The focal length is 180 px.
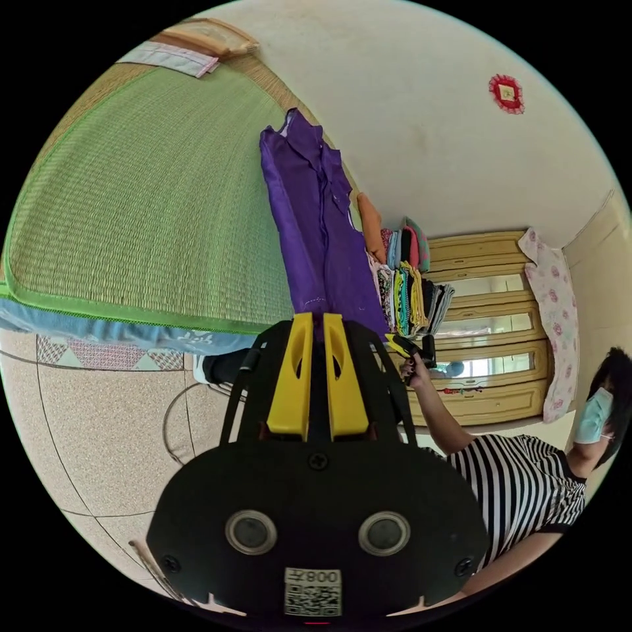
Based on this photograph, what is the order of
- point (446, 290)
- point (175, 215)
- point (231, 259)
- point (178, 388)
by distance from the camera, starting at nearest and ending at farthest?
point (175, 215) < point (231, 259) < point (178, 388) < point (446, 290)

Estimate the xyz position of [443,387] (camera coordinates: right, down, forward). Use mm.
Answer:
(1006, 539, 1214)

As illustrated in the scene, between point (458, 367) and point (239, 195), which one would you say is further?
point (458, 367)

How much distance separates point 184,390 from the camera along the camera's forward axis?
53.8 cm

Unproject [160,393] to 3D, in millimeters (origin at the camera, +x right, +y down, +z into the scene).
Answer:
(-533, 249, 460)

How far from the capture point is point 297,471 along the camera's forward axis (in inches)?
1.72

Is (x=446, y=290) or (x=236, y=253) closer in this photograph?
(x=236, y=253)

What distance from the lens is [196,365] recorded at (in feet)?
1.846

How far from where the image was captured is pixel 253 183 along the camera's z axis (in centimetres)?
26.4

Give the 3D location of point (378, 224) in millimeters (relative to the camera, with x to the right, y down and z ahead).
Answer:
(340, -533, 923)

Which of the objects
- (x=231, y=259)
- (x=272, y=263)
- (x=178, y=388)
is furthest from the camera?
(x=178, y=388)

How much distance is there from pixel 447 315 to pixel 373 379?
1582 millimetres

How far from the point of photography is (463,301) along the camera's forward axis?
121.3cm

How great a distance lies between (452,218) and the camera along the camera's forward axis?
3.549 feet

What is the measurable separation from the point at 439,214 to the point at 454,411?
153.9 centimetres

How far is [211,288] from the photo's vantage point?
199mm

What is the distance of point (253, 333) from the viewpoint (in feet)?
0.828

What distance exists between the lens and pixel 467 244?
3.918 feet

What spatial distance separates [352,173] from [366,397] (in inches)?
45.14

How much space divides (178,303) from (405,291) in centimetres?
88.4

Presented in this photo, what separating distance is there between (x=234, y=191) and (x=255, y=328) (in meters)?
0.217

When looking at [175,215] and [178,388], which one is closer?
[175,215]

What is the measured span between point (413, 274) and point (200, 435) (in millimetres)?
1196
